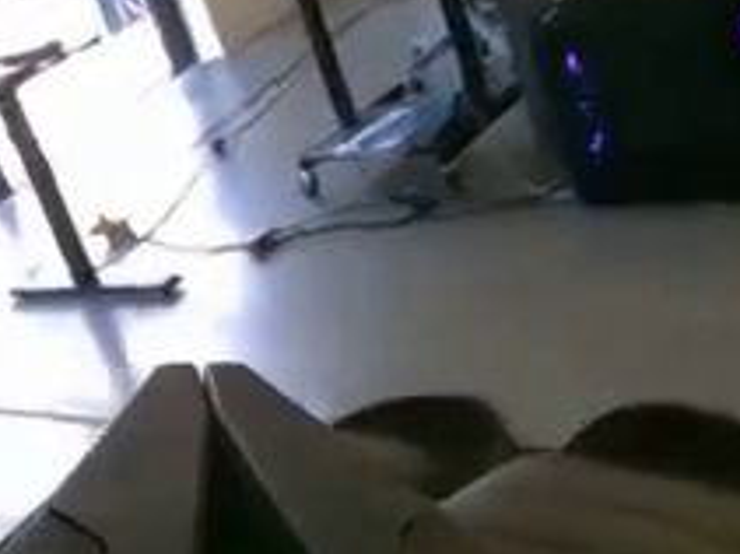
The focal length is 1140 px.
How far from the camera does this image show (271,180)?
396.2cm

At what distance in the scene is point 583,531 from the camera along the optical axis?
0.281 metres

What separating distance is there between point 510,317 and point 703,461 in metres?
2.460

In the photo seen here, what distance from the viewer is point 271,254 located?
11.344 ft

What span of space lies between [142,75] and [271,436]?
528.4 cm

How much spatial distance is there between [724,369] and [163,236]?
199.8 centimetres

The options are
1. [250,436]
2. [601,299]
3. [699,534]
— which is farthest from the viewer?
[601,299]

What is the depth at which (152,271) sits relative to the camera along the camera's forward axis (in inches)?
142.04

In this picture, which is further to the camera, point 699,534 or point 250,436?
point 699,534

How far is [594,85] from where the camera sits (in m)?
3.013

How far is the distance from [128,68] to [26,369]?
2.318 meters

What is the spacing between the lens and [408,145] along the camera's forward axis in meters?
3.531

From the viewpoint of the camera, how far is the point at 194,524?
73mm

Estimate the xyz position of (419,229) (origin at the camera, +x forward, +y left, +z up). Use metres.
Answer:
(3.339, -0.119, 0.137)

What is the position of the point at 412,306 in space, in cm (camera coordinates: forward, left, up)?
(294.0, -8.7, -7.1)

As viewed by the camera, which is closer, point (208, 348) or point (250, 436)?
point (250, 436)

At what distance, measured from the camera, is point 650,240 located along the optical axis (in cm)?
291.4

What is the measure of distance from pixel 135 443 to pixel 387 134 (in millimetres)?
3596

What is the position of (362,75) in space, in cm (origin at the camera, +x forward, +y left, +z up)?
(409.7, 4.0, 71.3)

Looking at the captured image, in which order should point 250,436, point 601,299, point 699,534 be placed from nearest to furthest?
point 250,436, point 699,534, point 601,299

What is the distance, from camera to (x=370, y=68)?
4127mm

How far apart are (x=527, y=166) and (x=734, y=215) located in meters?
0.715
